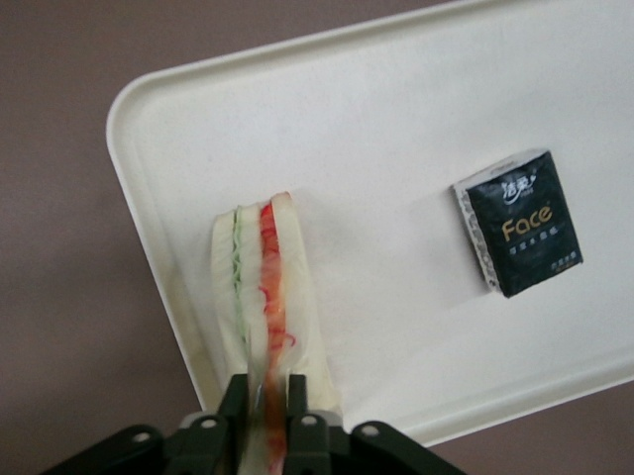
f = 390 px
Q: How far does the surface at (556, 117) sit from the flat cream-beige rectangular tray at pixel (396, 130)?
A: about 0.104 m
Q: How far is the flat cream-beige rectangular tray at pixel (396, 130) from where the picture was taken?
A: about 0.230 m
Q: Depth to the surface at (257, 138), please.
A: about 0.221 m
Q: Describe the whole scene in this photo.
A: A pale rectangular tray with rounded corners rests on a brownish surface. A wrapped sandwich with layers of white bread and green and red filling lies at the black gripper jaws near the bottom, and a small dark packet labelled "Face" sits on the right side of the tray.
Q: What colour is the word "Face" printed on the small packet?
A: The word "Face" is printed in a gold-orange colour.
